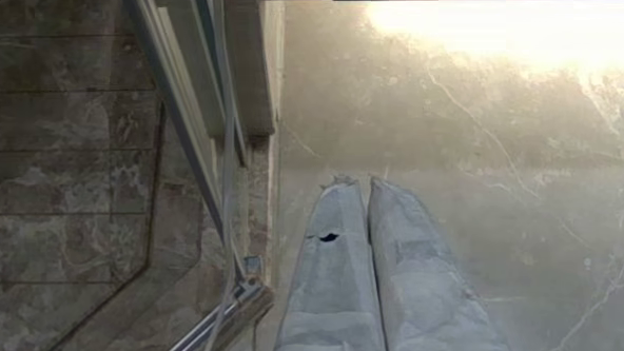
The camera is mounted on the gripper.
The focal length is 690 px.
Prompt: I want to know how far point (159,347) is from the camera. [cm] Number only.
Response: 61.4

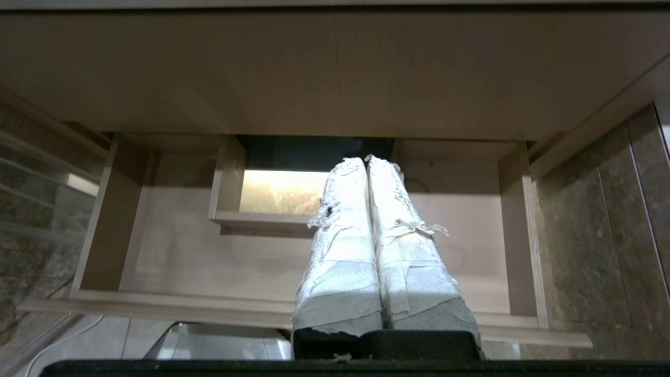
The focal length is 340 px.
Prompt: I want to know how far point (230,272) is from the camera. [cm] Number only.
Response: 74.6

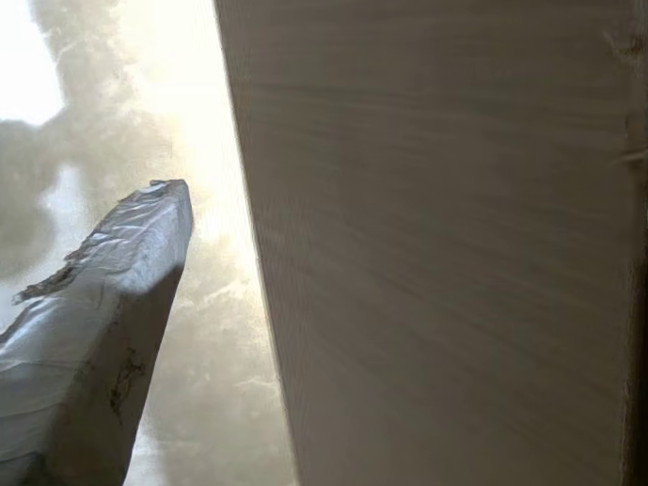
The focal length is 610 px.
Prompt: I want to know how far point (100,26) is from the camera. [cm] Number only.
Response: 45.2

